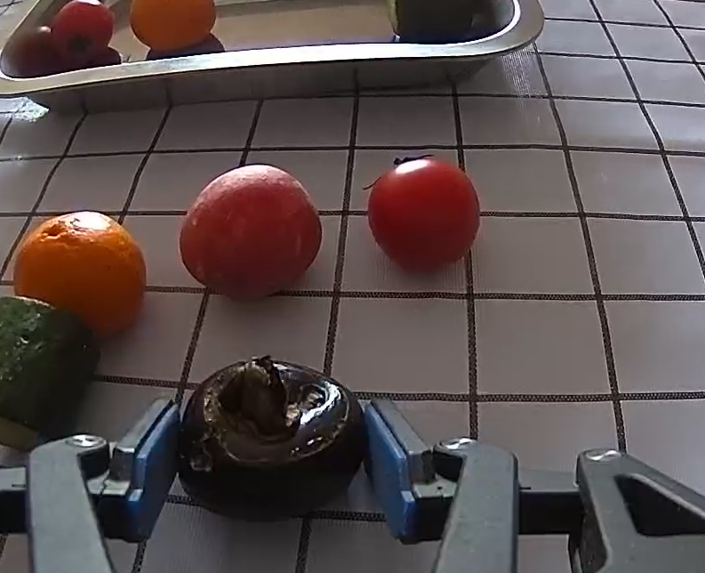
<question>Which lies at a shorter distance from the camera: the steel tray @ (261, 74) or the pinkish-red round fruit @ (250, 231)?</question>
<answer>the pinkish-red round fruit</answer>
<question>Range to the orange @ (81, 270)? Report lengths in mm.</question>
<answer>approx. 174 mm</answer>
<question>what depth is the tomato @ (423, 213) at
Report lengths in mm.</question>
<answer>approx. 190 mm</answer>
